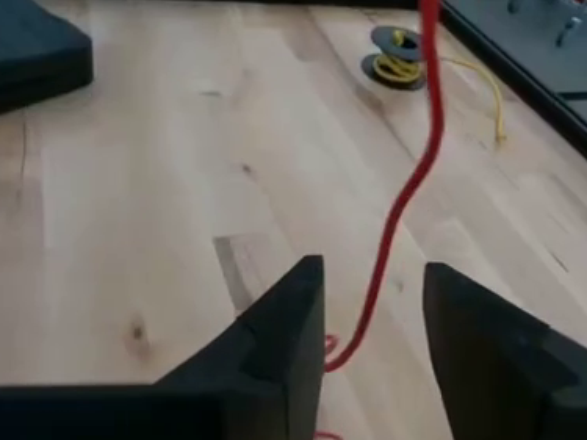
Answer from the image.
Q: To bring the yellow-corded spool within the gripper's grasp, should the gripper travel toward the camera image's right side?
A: yes
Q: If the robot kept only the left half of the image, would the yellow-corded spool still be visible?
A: no
